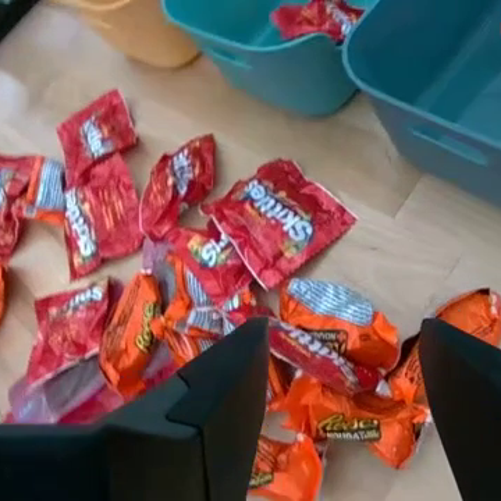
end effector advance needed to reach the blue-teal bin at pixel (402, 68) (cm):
19.3
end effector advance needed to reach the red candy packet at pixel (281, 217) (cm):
17.3
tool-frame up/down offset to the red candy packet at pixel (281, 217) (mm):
22 down
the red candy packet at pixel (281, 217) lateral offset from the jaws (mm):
25 to the left
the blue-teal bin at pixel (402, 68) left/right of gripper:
right
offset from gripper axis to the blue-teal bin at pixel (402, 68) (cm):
4.8 to the right, 6.5 up
